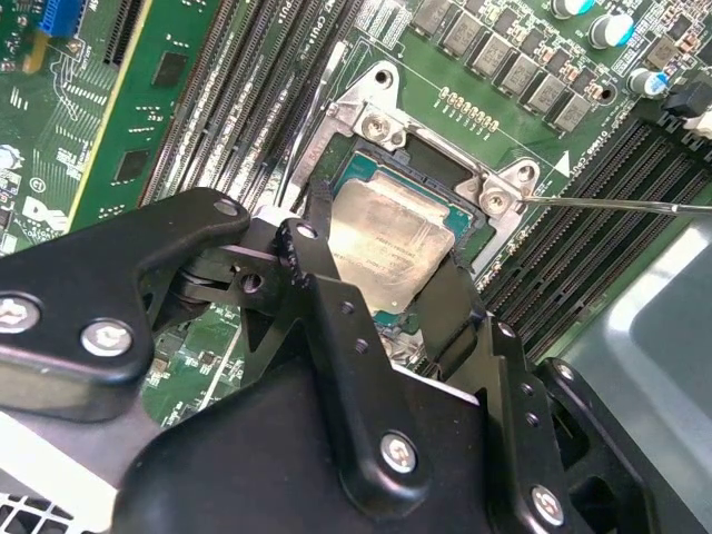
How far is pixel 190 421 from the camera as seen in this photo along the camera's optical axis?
6.0 cm

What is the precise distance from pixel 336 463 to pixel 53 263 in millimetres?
51

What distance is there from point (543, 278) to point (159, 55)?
5.58 inches

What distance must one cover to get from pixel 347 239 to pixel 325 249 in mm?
36

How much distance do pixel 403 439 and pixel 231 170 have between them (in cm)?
10.8

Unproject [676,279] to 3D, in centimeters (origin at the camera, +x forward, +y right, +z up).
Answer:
(15.5, 11.5, -0.5)

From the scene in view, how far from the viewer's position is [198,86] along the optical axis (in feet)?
0.426

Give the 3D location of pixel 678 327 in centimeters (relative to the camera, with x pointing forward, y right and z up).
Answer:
(14.6, 10.8, -2.1)

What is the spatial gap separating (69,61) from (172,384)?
125 mm

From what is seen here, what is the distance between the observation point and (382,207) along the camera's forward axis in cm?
13.8

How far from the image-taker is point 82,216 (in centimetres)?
12.0

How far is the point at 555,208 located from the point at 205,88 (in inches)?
4.71

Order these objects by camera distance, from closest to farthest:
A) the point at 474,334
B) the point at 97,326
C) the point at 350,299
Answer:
the point at 97,326, the point at 350,299, the point at 474,334

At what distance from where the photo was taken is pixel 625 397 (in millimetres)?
148

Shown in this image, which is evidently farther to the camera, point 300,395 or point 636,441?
point 636,441

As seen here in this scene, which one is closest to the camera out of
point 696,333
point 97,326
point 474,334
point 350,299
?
point 97,326

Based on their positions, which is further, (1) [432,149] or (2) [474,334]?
(1) [432,149]

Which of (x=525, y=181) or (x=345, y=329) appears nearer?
(x=345, y=329)

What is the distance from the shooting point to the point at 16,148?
142 mm

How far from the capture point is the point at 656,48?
127 mm

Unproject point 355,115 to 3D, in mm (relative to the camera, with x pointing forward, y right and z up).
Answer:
(136, 0, 46)

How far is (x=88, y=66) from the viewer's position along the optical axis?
13.1 cm

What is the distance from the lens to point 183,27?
11.1 centimetres
